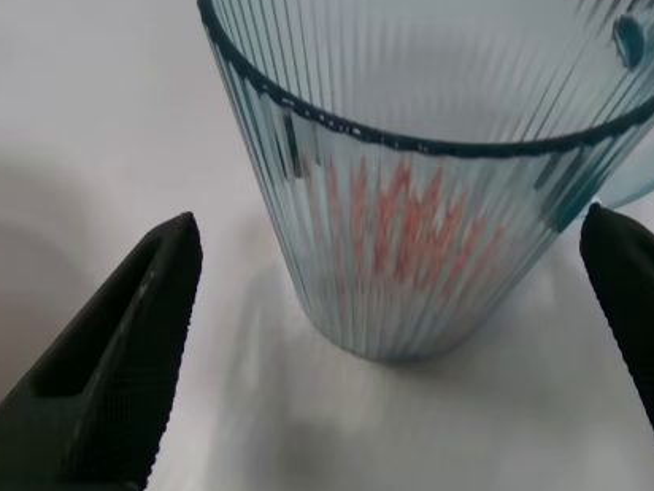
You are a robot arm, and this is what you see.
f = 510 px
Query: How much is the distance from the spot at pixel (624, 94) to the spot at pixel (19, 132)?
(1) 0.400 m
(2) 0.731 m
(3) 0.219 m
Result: 3
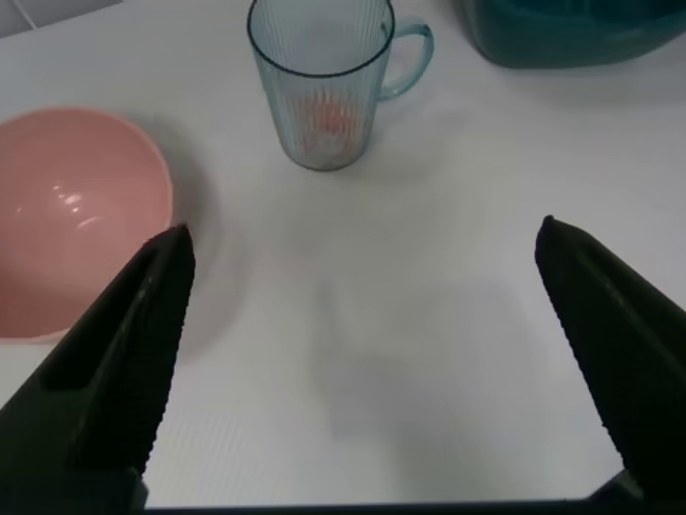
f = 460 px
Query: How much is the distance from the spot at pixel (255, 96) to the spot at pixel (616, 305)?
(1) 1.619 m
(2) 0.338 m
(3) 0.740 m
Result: 2
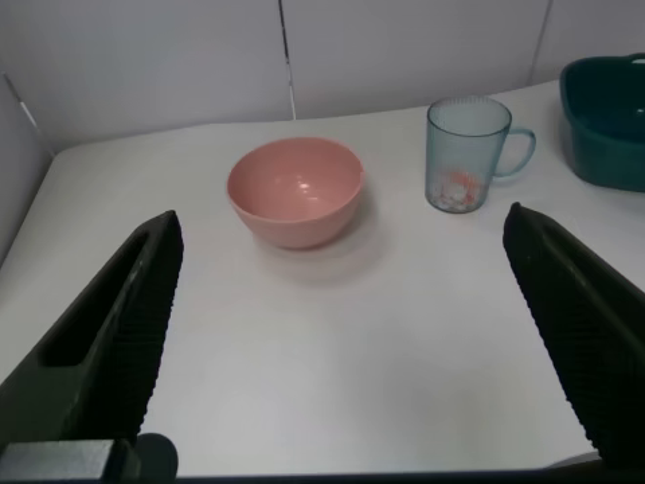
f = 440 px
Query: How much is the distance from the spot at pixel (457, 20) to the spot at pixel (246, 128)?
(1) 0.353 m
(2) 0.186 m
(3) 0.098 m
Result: 1
